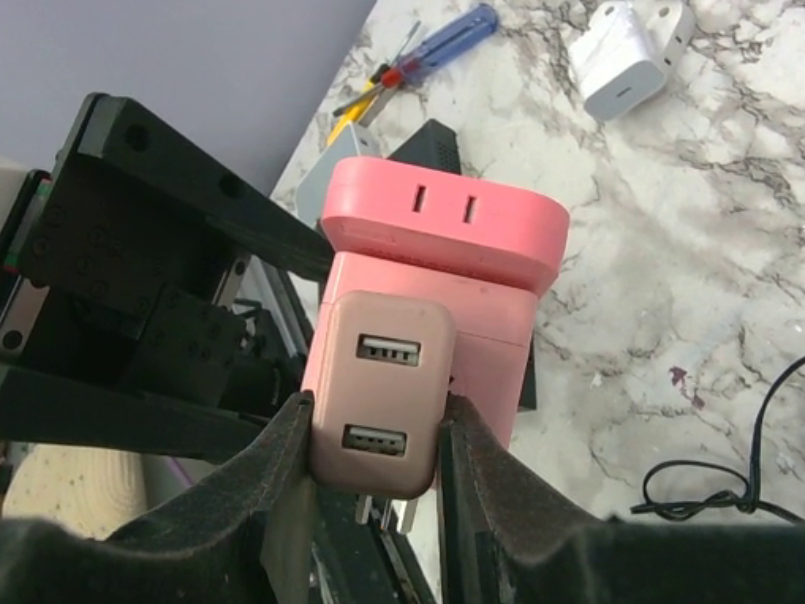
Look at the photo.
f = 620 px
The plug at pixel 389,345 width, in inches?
~1.0 inches
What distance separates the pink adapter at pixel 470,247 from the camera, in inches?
~6.5 inches
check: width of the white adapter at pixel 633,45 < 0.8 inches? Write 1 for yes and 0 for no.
0
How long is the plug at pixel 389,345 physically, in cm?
~4.2 centimeters
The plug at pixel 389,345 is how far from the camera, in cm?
~13.1 centimeters
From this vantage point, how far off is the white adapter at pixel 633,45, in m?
~0.319 meters
